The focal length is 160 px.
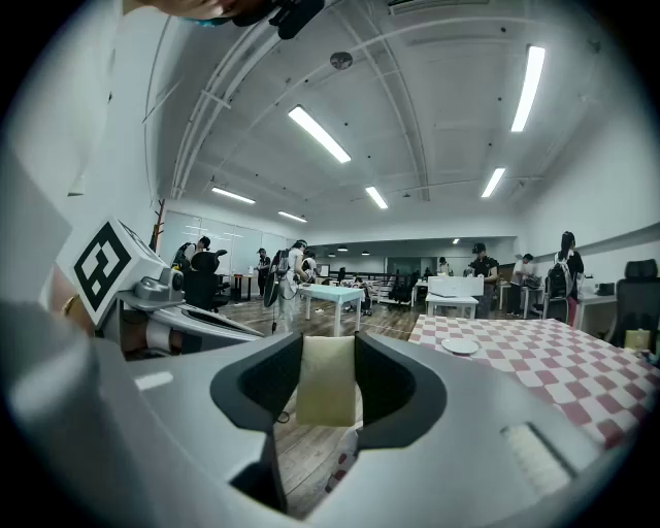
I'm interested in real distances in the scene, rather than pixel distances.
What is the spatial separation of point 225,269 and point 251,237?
4.691 ft

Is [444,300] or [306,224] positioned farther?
[306,224]

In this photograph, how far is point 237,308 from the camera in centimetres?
328.4

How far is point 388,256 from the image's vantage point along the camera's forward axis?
18.541 ft

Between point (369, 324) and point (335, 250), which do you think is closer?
point (369, 324)

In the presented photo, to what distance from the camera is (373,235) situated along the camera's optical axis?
5302mm

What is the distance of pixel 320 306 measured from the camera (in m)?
4.25

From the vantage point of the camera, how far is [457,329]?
2.171 ft

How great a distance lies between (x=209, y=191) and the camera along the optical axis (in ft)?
12.89

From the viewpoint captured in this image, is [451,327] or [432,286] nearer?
[451,327]

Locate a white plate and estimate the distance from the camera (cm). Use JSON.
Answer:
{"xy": [459, 347], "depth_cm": 46.5}

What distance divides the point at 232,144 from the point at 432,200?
18.533 feet

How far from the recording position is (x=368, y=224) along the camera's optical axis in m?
5.41

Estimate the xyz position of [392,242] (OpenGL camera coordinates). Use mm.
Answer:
(2321, 558, -5671)

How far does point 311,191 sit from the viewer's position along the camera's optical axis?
4.97m

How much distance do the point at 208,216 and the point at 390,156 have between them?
5.26 metres

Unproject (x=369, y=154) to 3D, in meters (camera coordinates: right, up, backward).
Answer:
(0.848, 2.275, -3.018)

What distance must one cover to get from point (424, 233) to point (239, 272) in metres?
6.07
